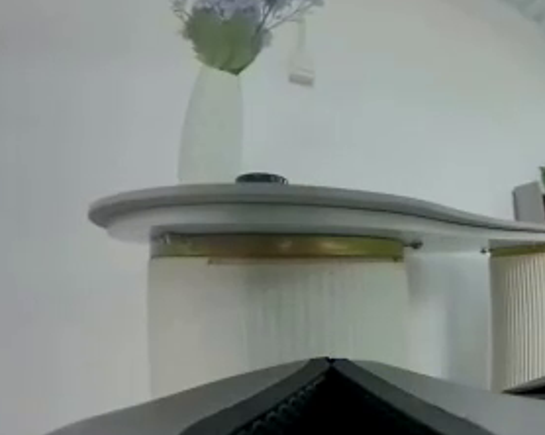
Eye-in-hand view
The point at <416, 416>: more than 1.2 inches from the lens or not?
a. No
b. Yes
b.
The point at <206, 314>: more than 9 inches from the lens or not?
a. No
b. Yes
b.
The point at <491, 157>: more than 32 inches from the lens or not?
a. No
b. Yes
b.
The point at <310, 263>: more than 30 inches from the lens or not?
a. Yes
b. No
b.
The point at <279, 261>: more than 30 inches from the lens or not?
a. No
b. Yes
a.
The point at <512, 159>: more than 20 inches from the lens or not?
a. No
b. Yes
b.
